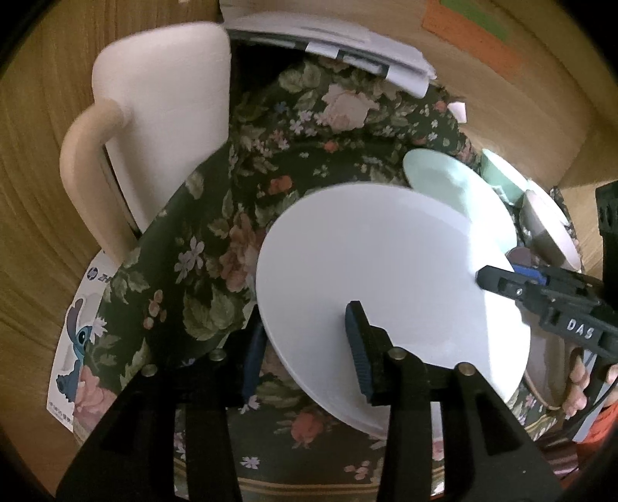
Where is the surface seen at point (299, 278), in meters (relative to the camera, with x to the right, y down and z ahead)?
(-0.006, 0.016, 0.133)

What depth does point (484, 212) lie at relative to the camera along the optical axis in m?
0.258

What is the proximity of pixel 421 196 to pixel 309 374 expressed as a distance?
16.9 centimetres

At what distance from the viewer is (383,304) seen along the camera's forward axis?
0.142 m

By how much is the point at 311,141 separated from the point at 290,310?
197 mm

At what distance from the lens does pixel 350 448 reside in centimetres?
9.6

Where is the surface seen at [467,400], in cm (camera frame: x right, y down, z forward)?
(4.8, 4.6, 4.9)

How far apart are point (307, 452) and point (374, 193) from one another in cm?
18.6

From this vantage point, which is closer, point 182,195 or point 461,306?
point 182,195

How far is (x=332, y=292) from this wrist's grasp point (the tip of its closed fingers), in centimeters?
1.9

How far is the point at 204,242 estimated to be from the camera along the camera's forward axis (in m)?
0.127

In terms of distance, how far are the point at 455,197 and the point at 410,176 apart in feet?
0.260

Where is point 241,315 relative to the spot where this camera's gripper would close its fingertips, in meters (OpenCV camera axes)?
(-0.045, 0.009, 0.019)

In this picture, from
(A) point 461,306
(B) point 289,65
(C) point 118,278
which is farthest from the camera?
(B) point 289,65

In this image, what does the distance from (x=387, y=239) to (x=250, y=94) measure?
189 mm

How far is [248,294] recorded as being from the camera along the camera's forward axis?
15.7 cm

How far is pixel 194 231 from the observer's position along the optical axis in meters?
0.117

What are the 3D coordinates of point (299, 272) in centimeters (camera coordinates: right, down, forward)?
(-0.6, 1.3, 13.6)

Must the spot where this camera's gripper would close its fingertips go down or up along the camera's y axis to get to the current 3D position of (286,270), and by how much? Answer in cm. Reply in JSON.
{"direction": "up", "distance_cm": 2.3}

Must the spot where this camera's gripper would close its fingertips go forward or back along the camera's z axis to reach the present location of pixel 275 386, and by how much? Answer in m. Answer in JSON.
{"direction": "back", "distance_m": 0.022}

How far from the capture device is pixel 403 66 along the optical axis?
0.148m

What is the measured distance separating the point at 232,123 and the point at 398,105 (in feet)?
0.584

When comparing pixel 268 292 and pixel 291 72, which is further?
pixel 291 72

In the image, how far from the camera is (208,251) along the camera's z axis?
0.132m

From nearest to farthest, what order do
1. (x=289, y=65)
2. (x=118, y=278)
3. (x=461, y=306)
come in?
(x=118, y=278) → (x=461, y=306) → (x=289, y=65)

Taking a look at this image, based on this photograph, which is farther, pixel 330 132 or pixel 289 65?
pixel 330 132

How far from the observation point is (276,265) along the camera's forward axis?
0.427ft
